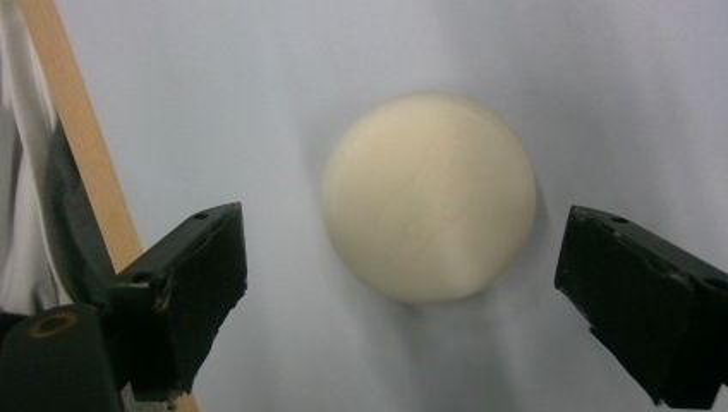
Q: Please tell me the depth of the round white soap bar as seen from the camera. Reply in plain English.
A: Roughly 0.107 meters from the viewpoint.
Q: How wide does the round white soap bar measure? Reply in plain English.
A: The round white soap bar: about 0.062 meters.
